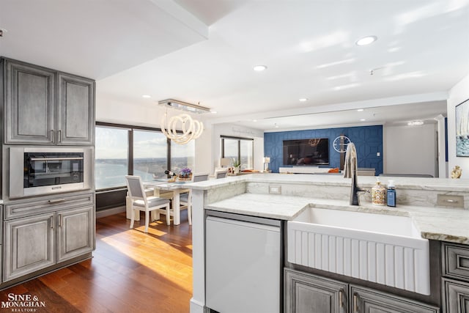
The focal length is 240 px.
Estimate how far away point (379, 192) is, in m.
1.660
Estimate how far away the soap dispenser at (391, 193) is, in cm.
161.3
